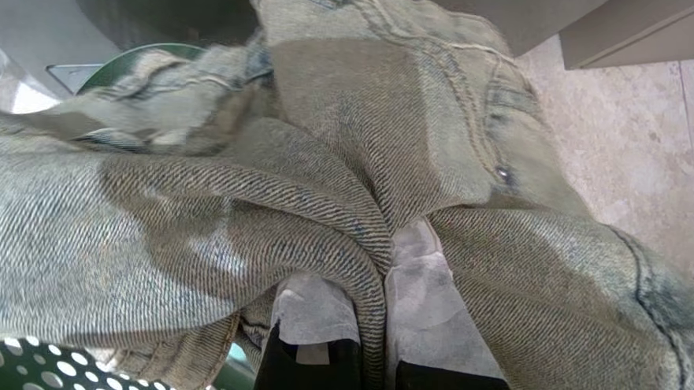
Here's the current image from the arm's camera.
As the crow flies, the surface at (540, 5) to the surface at (184, 5) is 0.330m.
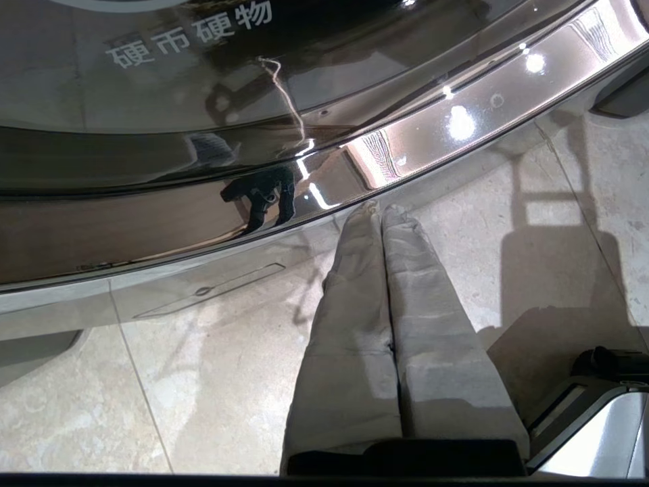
As the crow flies, the surface at (590, 164) to the surface at (531, 356) is 0.295m.
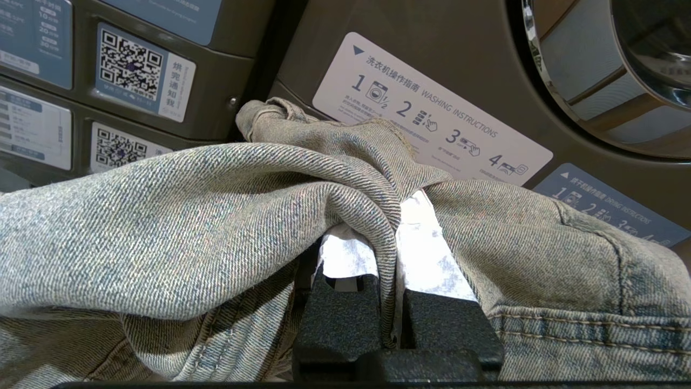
As the crow flies, the surface at (366, 237) to the surface at (647, 131) is 0.450m.
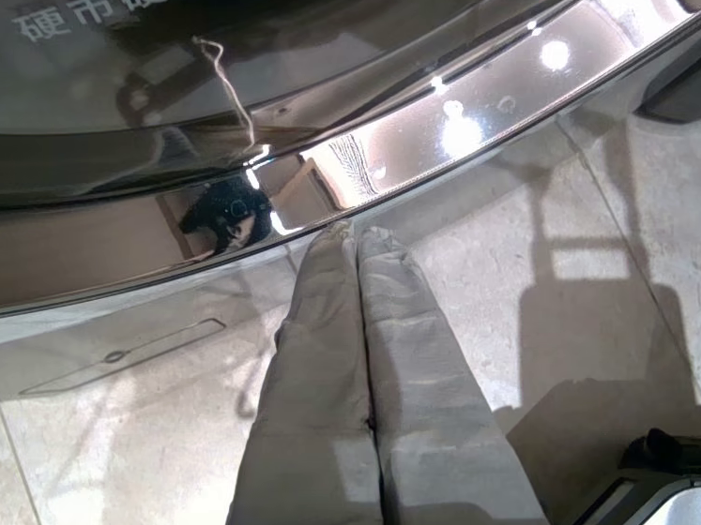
As the crow flies, the surface at (578, 294) to the surface at (12, 459) is 0.612m.
